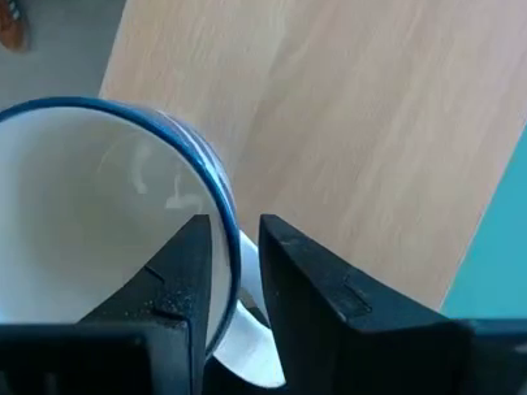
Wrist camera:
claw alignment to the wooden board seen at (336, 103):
54 mm right, 13 mm up
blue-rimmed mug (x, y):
(70, 226)
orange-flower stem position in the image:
no orange-flower stem in view
